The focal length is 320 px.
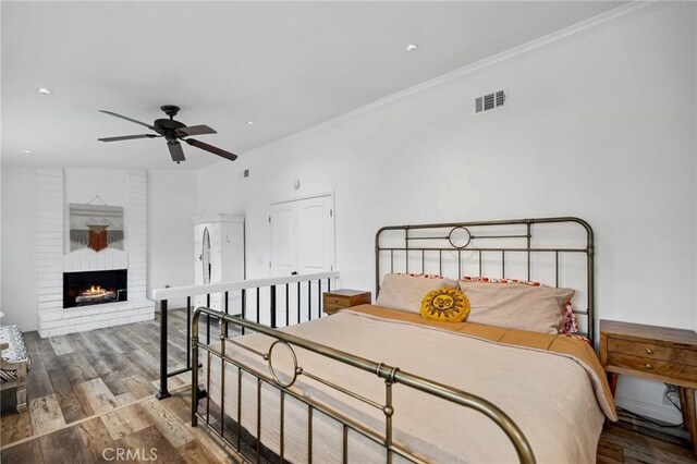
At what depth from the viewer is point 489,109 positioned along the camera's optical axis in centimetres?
285

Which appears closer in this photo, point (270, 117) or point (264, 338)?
point (264, 338)

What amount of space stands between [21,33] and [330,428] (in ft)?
10.0

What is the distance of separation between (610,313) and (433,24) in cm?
242

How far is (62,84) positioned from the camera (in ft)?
9.12

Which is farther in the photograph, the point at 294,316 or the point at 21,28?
the point at 294,316

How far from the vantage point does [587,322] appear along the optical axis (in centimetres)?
237

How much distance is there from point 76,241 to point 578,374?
273 inches

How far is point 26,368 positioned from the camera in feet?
9.00

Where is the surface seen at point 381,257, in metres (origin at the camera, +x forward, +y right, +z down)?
(3.63, 0.37, 0.29)

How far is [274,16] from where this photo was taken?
7.02ft

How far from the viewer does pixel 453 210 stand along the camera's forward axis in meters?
3.07

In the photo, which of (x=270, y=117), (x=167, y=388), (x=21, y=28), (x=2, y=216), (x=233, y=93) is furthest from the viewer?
(x=2, y=216)

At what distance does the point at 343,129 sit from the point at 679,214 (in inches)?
124

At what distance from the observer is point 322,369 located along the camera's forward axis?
1.67 meters

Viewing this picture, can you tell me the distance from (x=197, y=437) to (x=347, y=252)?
2375mm

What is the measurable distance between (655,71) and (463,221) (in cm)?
162

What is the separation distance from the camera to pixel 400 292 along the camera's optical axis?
3051 millimetres

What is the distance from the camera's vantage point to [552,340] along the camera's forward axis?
2.06 metres

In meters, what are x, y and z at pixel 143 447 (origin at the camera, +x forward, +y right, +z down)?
(2.01, -1.27, 1.33)

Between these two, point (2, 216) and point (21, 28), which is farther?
point (2, 216)

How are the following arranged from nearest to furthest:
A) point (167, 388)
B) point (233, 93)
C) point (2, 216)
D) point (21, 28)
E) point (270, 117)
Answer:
point (21, 28) < point (167, 388) < point (233, 93) < point (270, 117) < point (2, 216)

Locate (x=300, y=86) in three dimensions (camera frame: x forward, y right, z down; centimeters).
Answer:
(316, -47, -142)
